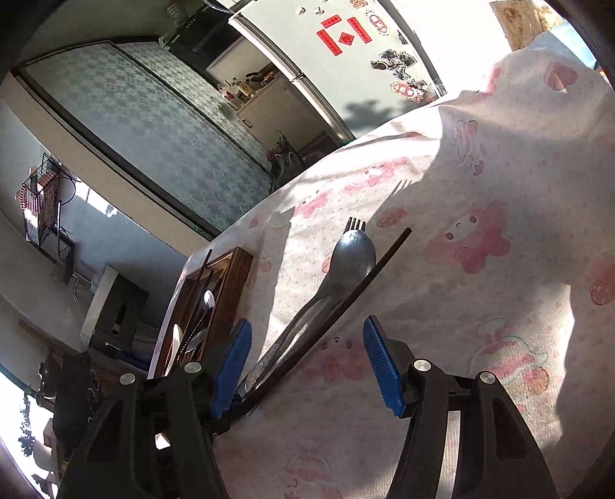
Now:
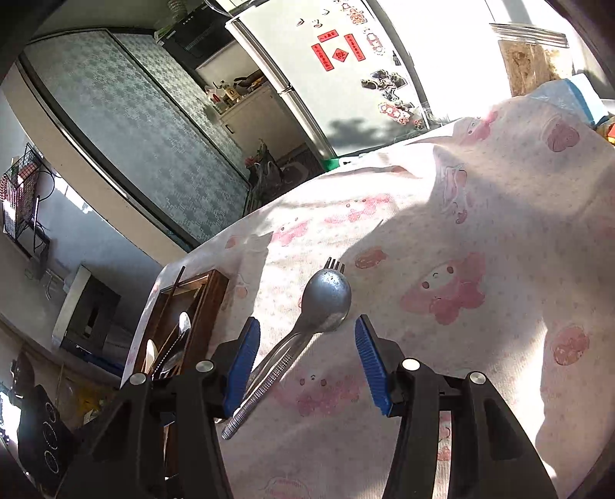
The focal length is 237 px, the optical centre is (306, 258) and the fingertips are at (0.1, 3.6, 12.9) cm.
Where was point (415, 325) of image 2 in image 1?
[440, 276]
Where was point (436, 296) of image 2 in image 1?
[461, 245]
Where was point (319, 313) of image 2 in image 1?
[344, 273]
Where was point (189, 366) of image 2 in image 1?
[211, 343]
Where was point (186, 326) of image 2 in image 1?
[210, 304]
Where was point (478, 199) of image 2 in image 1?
[491, 145]
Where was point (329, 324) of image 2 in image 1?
[353, 282]
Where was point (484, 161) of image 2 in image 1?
[492, 112]
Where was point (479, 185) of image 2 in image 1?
[489, 131]
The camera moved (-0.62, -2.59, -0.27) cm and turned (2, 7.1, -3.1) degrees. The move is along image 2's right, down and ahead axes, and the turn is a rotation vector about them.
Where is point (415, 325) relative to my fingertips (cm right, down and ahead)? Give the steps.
Same point in image 1: (440, 276)
Lens distortion: too large to triangulate
Depth ≈ 14.8 cm
Right of the camera ≈ 7.6 cm
Down from the camera ≈ 4.7 cm
Offset = (right, down, depth) - fingertips = (7.6, 4.7, 14.8) - (0.1, 3.6, 12.9) = (7.5, 1.1, 1.9) cm
If I closed now, would that point be between the fingertips? no
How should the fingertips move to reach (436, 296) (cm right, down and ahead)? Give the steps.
Same point in image 1: (461, 245)
Lens distortion: too large to triangulate
Depth ≈ 15.1 cm
Right of the camera ≈ 9.4 cm
Down from the camera ≈ 2.7 cm
Offset = (right, down, depth) - fingertips = (9.4, 2.7, 15.1) - (0.1, 3.6, 12.9) = (9.3, -0.9, 2.2) cm
If I closed now, would that point be between the fingertips? no
